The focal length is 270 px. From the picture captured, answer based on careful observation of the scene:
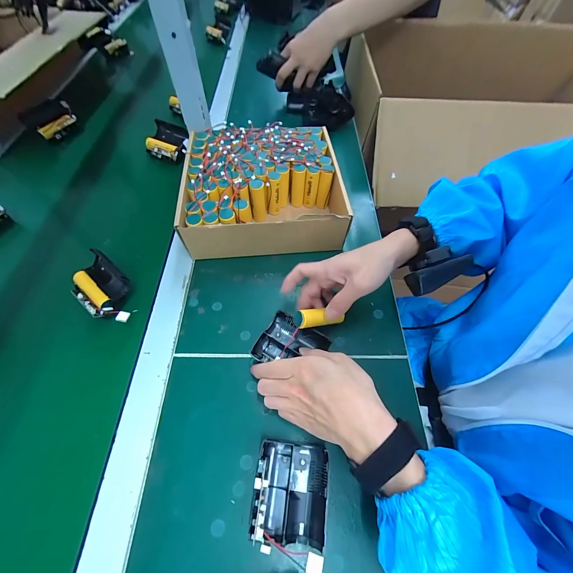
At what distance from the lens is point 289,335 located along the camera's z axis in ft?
1.127

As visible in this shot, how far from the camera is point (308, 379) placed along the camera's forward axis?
26.5cm

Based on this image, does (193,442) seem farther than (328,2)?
No

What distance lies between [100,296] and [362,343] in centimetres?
34.9

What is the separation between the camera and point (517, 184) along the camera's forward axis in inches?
12.13

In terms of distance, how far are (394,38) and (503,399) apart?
837mm

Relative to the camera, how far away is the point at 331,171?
1.365 feet

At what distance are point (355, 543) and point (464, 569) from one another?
113mm

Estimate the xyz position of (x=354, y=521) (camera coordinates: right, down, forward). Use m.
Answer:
(0.066, 0.227, 0.261)

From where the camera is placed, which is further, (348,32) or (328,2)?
(328,2)

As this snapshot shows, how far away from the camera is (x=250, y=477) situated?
27.6cm

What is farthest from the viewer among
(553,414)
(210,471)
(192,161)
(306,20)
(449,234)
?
(306,20)

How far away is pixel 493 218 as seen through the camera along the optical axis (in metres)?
0.304

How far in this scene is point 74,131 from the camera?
59.7 centimetres

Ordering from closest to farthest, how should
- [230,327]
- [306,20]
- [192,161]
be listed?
[230,327] → [192,161] → [306,20]

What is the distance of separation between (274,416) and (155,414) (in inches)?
5.25

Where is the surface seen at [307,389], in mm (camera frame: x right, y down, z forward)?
(20, 101, 265)

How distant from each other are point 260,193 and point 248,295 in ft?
0.510

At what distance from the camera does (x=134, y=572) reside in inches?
9.44

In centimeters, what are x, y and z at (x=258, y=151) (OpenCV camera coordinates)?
(-4.5, -22.2, 44.3)

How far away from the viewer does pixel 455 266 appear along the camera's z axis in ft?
0.988

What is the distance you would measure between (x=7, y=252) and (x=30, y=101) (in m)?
0.346
